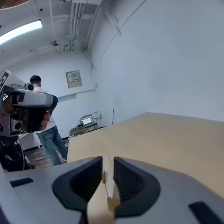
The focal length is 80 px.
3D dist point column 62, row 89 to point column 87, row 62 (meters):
1.232
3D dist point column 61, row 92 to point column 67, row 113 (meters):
0.717
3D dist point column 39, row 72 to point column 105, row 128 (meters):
2.903
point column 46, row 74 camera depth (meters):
1.987
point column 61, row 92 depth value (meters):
2.246
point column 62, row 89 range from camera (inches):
88.4
